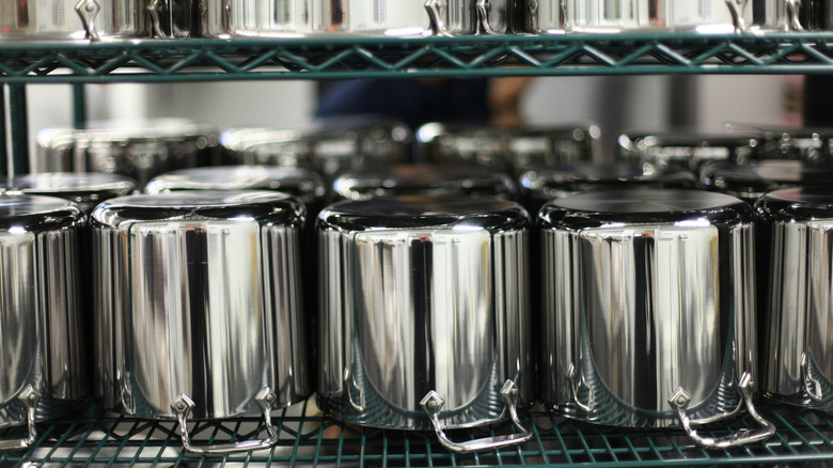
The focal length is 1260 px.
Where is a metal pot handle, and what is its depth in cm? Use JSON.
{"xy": [732, 438], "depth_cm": 130.3}
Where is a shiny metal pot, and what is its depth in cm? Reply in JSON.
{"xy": [201, 308], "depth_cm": 131.9}
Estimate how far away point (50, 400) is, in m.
1.372
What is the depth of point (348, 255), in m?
1.334
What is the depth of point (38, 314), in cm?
135.1
